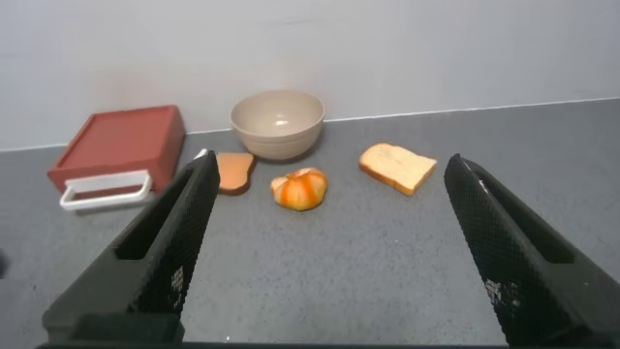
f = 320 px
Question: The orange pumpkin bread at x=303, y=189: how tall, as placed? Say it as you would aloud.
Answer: Two inches.

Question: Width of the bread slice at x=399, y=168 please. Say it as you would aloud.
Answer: Five inches.

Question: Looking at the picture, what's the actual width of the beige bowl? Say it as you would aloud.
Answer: Seven inches.

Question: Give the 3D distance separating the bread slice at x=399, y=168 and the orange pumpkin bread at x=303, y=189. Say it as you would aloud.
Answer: Eight inches.

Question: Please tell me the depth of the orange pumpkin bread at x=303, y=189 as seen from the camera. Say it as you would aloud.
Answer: Twenty-two inches.

